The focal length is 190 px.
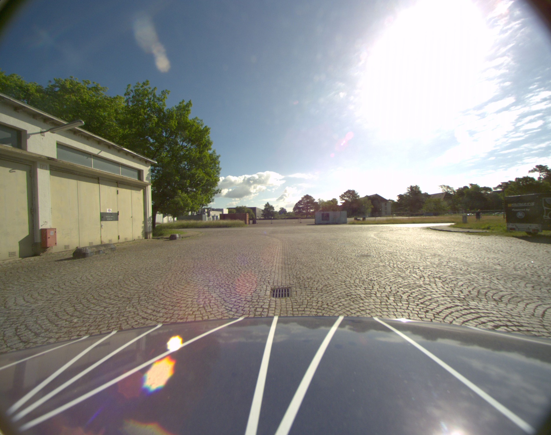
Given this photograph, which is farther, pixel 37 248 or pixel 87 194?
pixel 87 194

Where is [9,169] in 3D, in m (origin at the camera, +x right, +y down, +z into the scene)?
(-9.57, -1.81, 6.94)

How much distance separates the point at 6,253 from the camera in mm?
6803

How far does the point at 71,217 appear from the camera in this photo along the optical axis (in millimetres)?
8930

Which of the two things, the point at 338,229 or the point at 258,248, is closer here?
the point at 258,248

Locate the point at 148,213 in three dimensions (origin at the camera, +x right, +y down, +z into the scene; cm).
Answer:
(-908, -44, 1368)

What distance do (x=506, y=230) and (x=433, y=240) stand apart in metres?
4.56

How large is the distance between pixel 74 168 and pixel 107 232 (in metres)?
3.64

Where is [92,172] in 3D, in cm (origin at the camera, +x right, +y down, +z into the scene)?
(-899, -232, 945)

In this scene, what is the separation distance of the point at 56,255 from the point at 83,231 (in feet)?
4.93

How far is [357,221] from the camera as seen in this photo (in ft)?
124

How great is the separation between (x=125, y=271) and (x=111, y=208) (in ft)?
23.7

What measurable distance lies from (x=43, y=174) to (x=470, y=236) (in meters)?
22.8

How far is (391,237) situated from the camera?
13.7 metres

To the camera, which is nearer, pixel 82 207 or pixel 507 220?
pixel 82 207

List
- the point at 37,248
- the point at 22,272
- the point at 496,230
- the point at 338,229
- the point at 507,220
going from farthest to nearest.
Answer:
the point at 338,229, the point at 496,230, the point at 507,220, the point at 37,248, the point at 22,272

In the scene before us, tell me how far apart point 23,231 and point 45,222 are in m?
0.67

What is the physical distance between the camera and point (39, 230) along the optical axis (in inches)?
302

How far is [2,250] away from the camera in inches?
264

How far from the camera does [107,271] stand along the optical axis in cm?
592

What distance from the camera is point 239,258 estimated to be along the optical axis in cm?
779

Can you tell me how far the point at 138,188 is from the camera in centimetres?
1292

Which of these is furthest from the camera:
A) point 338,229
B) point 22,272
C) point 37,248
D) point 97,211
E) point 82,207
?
point 338,229
